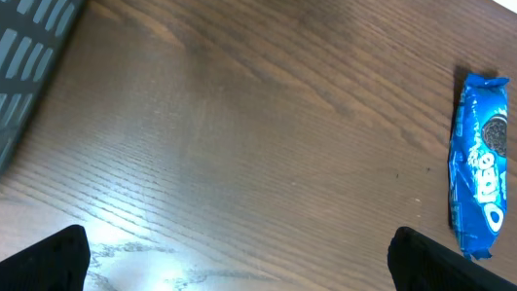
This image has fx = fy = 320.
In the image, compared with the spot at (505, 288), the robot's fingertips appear higher.
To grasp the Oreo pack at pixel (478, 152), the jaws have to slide right.
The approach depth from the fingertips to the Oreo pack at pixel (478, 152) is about 0.220m.
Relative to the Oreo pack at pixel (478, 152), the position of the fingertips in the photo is lower.
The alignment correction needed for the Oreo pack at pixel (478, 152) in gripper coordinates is 0.257m to the right and 0.093m down.
